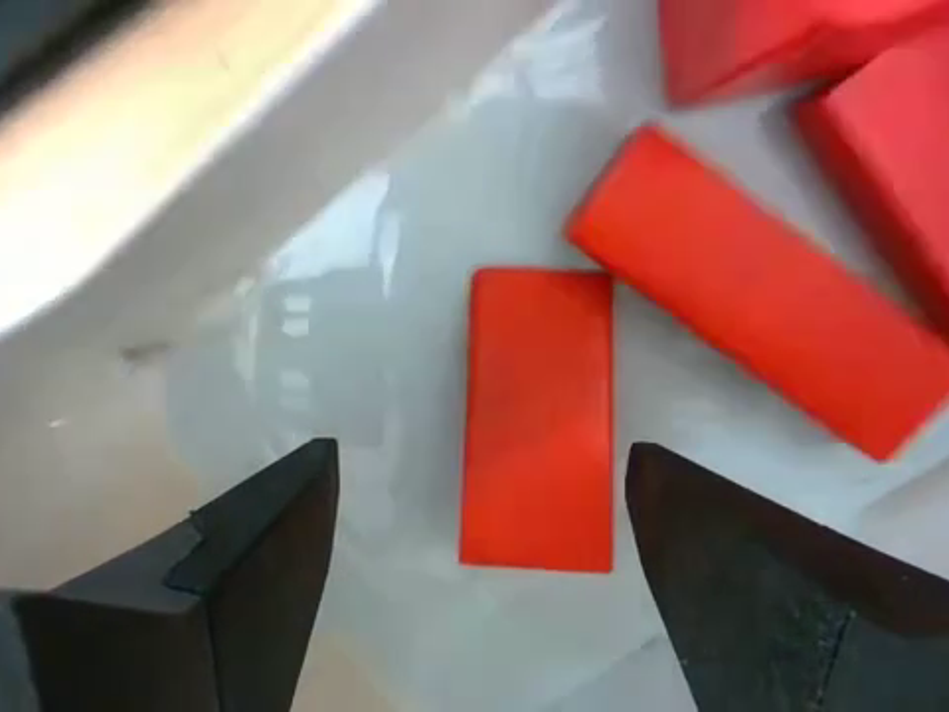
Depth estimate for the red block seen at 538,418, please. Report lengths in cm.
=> 13.6cm
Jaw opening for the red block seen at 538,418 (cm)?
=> 3.0cm
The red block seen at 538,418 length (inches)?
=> 2.5in
